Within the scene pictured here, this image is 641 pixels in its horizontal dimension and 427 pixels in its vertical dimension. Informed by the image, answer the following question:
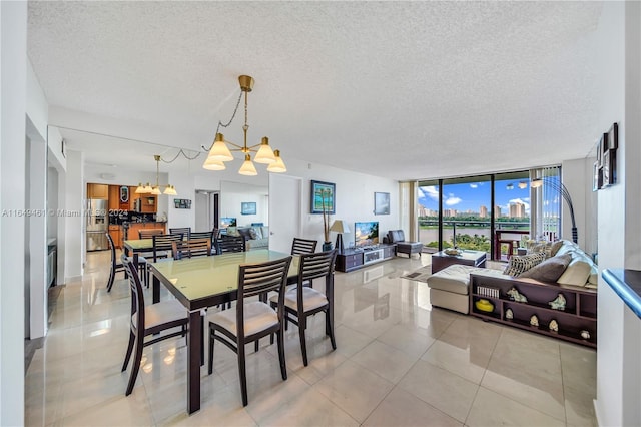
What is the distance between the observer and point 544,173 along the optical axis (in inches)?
221

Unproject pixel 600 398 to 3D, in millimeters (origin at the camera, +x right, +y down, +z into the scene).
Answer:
(1668, 1101, 1436)

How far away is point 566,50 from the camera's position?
5.37ft

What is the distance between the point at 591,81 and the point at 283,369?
11.4ft

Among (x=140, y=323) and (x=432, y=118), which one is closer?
(x=140, y=323)

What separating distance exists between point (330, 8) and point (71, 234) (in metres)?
4.78

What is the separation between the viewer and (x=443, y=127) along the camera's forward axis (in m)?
3.11

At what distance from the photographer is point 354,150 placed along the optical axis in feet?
14.0

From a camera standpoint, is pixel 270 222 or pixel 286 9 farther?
pixel 270 222

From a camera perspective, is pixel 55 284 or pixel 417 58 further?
pixel 55 284

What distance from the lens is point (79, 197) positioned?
372 cm

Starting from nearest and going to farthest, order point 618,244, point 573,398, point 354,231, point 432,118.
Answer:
point 618,244 → point 573,398 → point 432,118 → point 354,231

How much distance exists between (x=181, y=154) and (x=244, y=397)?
3.33 meters

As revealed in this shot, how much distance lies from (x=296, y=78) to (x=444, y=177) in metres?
6.57

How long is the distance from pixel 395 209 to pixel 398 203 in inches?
10.5

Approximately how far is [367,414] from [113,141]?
4.06 metres

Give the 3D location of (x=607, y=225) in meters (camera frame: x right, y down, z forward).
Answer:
(1.50, 0.06, 1.26)

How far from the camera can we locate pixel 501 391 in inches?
70.1

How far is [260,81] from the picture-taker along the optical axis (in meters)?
2.02

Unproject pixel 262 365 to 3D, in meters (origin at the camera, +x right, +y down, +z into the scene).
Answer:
(-0.49, 1.30, 2.06)

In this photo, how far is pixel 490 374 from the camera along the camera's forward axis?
196cm

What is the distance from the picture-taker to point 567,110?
2.59m

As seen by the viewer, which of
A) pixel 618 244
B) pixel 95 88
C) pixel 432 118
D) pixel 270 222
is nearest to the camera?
pixel 618 244
